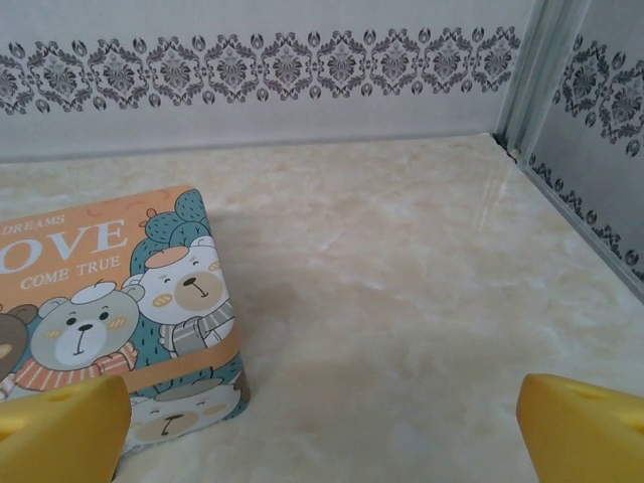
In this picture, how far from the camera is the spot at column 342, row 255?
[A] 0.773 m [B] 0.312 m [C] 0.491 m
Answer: [B] 0.312 m
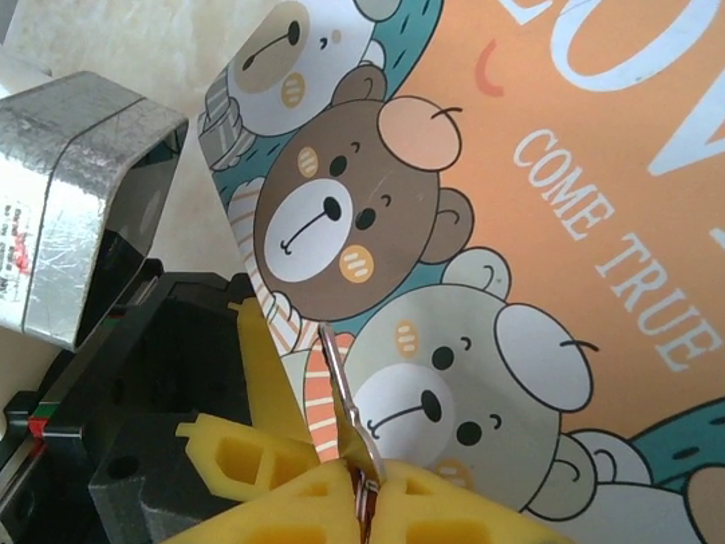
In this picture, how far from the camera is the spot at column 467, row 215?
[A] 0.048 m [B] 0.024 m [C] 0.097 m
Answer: [C] 0.097 m
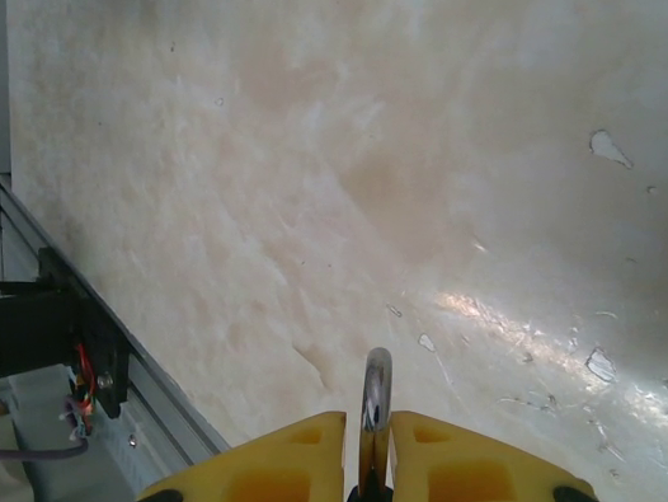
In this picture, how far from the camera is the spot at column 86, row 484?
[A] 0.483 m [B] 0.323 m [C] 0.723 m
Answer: [A] 0.483 m
